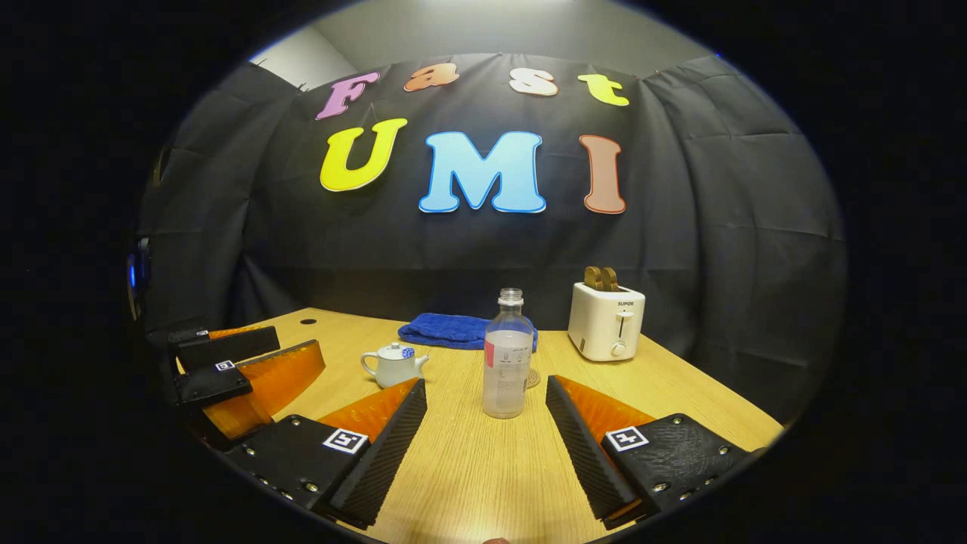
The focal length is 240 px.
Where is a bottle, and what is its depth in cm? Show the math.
Position in the image: (508, 341)
Opposite edges: (484, 351), (530, 355)
Apparent size = √((530 − 484)² + (355 − 351)²) = 46 px
True size ≈ 5.2 cm
Depth = focal length × true size / apparent size = 240 × 5.2 / 46 = 27.1 cm
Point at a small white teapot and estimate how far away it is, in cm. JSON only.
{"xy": [397, 369], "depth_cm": 31.2}
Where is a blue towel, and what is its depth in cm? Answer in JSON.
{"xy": [438, 329], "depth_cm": 54.5}
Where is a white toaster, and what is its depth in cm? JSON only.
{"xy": [606, 310], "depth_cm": 41.1}
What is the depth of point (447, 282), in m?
0.658
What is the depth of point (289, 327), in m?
0.504
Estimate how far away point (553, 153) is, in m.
0.626
